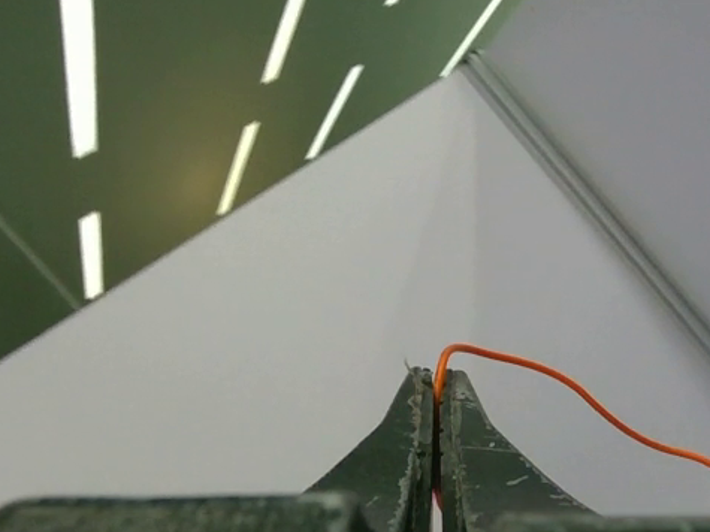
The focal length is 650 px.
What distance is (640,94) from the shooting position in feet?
2.766

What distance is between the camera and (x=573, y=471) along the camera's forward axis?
2.672ft

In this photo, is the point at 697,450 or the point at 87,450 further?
the point at 697,450

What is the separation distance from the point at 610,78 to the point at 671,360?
0.434 meters

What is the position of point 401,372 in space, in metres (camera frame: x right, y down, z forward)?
(0.059, 0.132, 0.790)

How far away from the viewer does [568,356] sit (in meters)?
0.878

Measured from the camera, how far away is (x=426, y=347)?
814 millimetres

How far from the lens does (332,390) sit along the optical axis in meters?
0.755

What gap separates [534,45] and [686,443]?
24.71 inches

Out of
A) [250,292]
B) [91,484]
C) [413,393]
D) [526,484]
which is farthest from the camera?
[250,292]

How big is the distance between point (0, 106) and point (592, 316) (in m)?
1.730

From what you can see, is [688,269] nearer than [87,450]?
No

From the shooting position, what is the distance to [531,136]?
98.6cm

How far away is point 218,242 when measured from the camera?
2.559 feet

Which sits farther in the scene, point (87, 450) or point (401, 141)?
point (401, 141)

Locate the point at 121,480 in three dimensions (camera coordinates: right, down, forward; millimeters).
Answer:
(-226, 211, 653)

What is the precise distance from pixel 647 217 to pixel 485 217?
0.841 feet

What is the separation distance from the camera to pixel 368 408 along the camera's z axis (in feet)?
2.491

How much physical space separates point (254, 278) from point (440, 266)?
0.247 meters

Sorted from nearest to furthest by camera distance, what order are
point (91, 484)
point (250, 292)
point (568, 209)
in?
1. point (91, 484)
2. point (250, 292)
3. point (568, 209)

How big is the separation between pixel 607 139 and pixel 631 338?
29.8 centimetres

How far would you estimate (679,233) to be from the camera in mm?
909

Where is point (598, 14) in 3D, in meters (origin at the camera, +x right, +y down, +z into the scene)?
(0.320, -0.331, 0.829)
